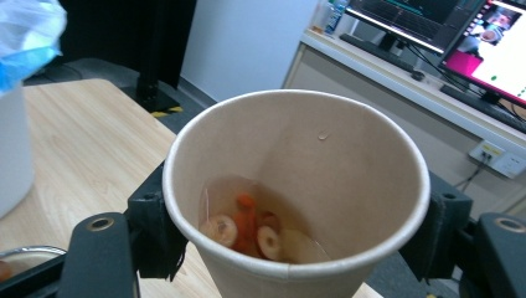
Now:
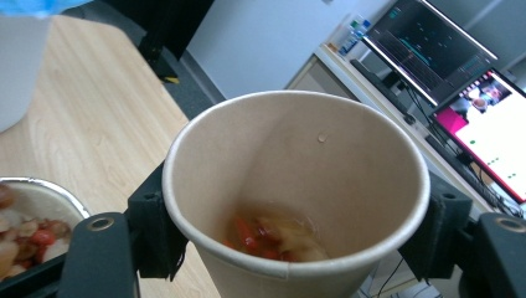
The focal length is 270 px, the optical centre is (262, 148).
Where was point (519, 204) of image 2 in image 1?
out of view
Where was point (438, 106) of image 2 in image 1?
[445, 52]
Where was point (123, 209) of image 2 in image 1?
hidden
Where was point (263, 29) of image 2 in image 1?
[246, 34]
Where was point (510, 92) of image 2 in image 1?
[519, 13]
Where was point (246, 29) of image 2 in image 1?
[229, 39]
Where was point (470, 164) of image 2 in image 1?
[499, 101]
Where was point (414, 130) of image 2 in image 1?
[426, 85]
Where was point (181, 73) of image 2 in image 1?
[183, 101]
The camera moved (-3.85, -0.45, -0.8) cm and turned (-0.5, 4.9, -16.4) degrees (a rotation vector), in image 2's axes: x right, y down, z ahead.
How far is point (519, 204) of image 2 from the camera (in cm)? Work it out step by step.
Match in image 1: out of view, so can't triangulate
Depth by eye ≈ 133.9 cm
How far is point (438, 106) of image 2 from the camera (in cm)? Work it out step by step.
Match in image 1: (445, 52)
Lens distortion: small
Without the rotation = (445, 52) rotated by (0.5, -4.9, 16.4) degrees = (432, 104)
Parallax in x = 432 − 438 = -6 px, too small to triangulate
Depth by eye ≈ 145.9 cm
